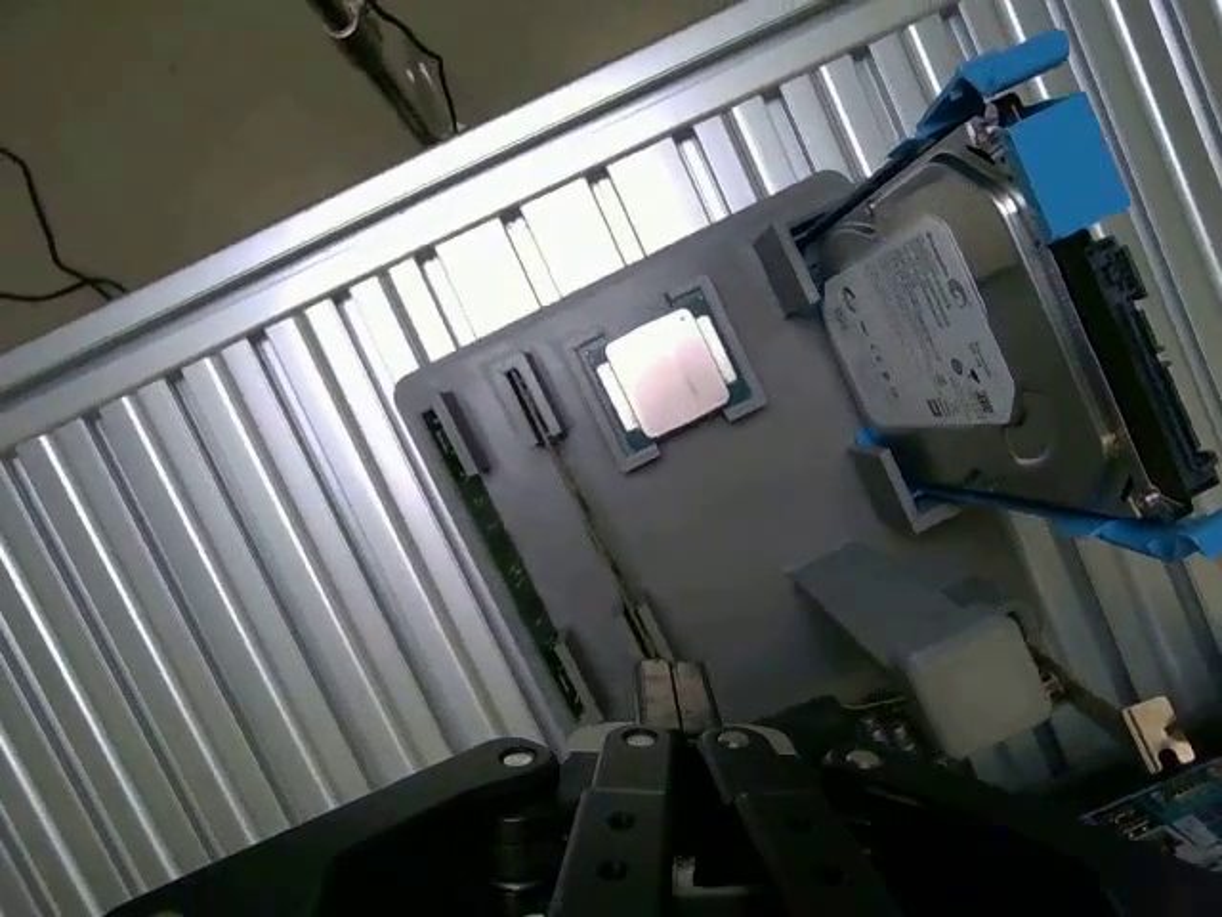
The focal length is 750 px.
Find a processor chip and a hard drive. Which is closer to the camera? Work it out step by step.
Processor chip: pixel (671, 373), depth ≈ 29.6 cm
Hard drive: pixel (965, 354), depth ≈ 20.6 cm
Compare the depths: 20.6 < 29.6
Closer to the camera: hard drive
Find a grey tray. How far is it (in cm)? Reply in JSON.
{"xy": [764, 554], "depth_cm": 31.5}
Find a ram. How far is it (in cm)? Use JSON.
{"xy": [508, 560], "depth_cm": 30.1}
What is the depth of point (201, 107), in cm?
114.8
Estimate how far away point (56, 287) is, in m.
1.161
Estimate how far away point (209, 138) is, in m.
1.148
